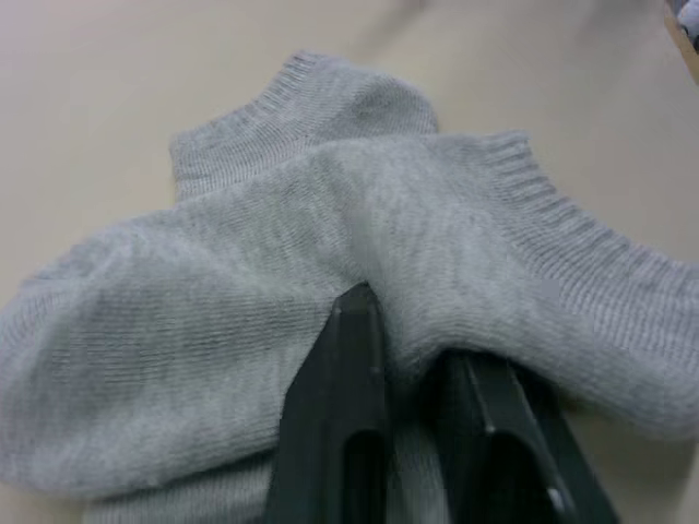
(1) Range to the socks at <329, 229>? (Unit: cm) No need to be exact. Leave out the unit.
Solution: 10
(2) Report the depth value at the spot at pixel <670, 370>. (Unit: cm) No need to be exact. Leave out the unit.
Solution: 7
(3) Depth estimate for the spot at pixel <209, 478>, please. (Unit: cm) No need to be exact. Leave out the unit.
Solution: 7
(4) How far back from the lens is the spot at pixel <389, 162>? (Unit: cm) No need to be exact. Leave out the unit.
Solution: 10
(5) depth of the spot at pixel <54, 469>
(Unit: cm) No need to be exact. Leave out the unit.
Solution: 7
